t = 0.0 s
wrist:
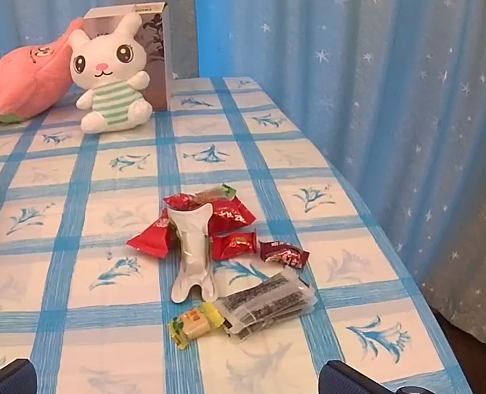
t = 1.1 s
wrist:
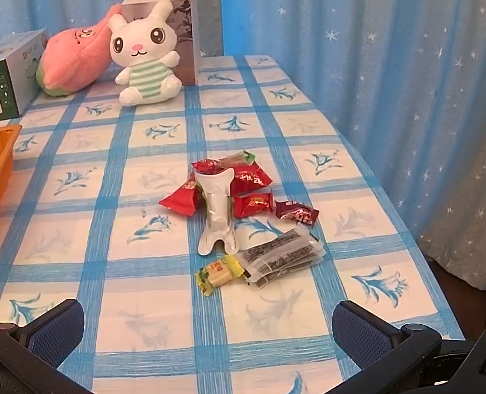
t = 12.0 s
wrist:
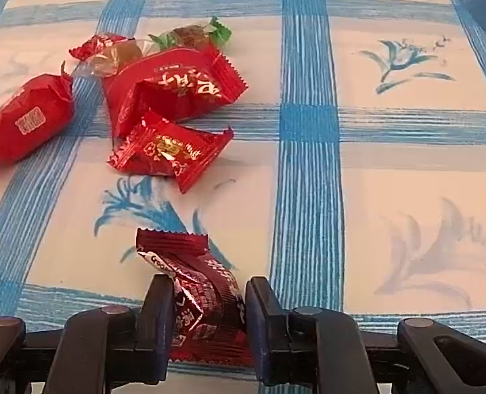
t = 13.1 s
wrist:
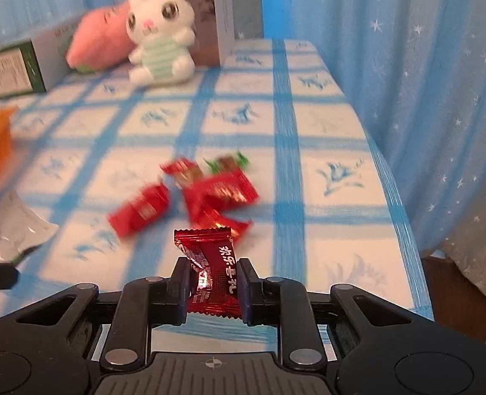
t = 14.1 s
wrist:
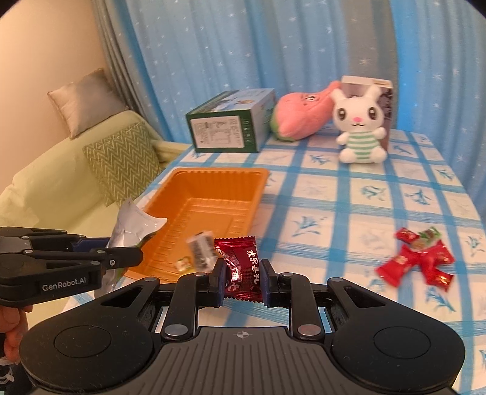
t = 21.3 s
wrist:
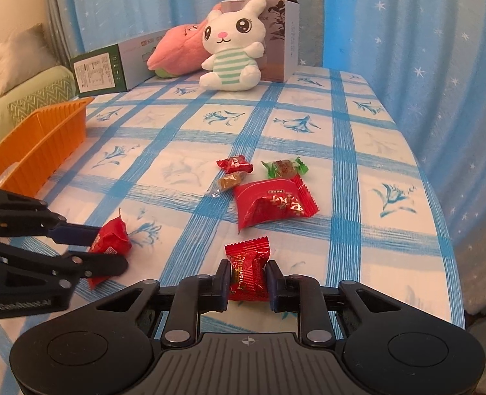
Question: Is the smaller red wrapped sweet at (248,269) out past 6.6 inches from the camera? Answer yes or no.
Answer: No

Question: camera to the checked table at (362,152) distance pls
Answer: 10.7 inches

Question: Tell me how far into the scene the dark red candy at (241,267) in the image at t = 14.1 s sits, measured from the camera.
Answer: 5.5 inches

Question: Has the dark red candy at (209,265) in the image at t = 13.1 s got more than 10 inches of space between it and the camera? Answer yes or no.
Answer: No

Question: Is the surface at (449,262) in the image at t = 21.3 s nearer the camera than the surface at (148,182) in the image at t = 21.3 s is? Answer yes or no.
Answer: Yes

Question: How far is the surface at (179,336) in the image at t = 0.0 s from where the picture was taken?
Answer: 13.6 inches

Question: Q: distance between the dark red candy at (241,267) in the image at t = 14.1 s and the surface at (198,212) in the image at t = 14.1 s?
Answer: 13.4 inches

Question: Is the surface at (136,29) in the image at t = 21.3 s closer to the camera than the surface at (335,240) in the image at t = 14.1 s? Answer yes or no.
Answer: No

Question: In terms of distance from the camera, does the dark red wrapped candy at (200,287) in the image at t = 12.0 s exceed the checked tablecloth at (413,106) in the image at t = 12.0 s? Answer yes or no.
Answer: No

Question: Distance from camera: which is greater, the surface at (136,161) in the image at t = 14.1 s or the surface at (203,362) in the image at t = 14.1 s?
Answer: The surface at (136,161) in the image at t = 14.1 s

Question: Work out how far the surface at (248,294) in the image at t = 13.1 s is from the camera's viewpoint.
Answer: 3.9 inches

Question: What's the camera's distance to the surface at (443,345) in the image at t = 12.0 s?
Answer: 3.3 inches

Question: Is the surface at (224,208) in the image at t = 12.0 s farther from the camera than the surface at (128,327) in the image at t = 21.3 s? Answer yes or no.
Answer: Yes

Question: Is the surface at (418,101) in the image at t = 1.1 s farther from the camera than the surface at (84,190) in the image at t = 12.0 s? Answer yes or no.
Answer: Yes

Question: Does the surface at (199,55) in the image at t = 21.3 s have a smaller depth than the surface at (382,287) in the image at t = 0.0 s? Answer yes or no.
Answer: No

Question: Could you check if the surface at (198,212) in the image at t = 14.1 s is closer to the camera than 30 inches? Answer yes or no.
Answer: Yes

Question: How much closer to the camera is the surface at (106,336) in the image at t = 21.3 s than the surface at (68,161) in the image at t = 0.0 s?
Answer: 21.2 inches

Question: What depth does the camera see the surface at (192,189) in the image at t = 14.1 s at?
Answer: 19.3 inches

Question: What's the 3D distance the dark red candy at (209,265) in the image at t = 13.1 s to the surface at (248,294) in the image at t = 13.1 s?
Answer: 1.8 inches

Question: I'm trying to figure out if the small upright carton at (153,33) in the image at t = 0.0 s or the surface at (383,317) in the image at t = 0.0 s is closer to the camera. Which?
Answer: The surface at (383,317) in the image at t = 0.0 s

